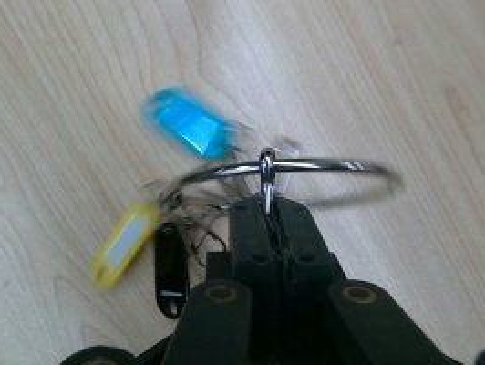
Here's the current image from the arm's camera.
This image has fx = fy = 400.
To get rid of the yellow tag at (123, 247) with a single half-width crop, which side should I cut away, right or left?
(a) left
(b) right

a

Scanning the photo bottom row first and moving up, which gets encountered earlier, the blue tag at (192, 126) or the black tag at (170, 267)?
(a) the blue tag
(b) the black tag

b

